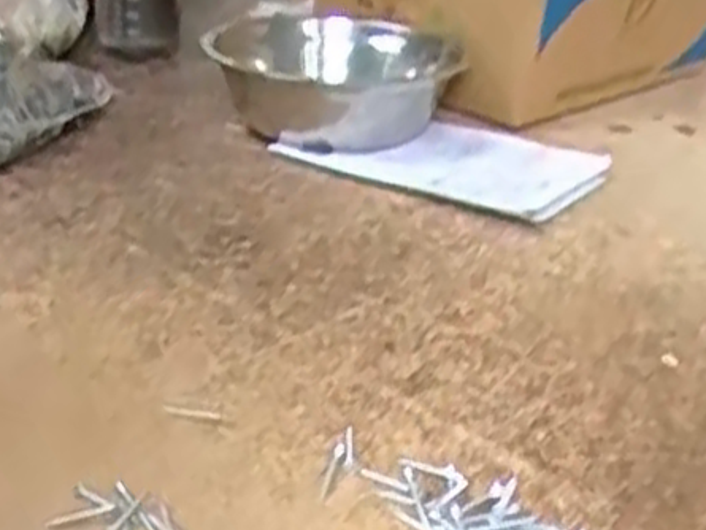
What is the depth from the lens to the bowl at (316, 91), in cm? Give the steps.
Opposite edges: (202, 47), (463, 68)
Physical span across the view ≈ 21.2 cm
Apparent span = √((463 - 202)² + (68 - 47)²) = 262 px
Focal length ≈ 1080 px
Distance = focal length × physical span / apparent span = 1080 × 21.2 / 262 = 87.4 cm
